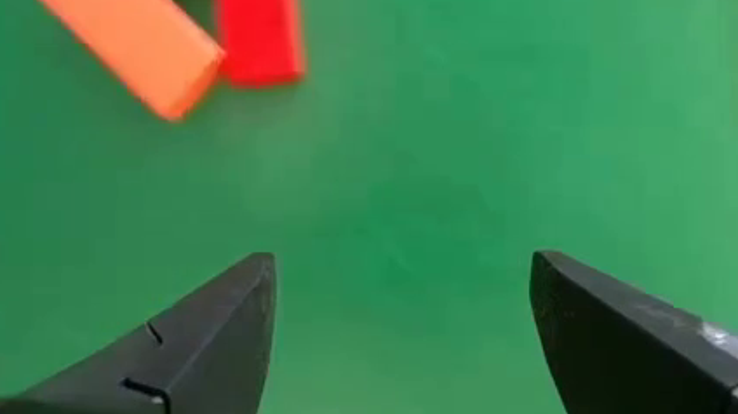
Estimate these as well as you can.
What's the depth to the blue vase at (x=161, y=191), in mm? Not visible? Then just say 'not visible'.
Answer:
not visible
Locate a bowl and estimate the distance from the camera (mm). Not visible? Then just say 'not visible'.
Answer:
not visible
Looking at this photo, what's the depth of pixel (x=606, y=103), in mm?
Answer:
approximately 226 mm
How far into the scene is pixel (x=721, y=185), counting from the camera, in mm?
Answer:
approximately 227 mm
Do you see an orange bar anywhere? (yes/no)
Answer:
yes
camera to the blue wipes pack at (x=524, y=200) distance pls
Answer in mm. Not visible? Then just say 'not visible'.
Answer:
not visible
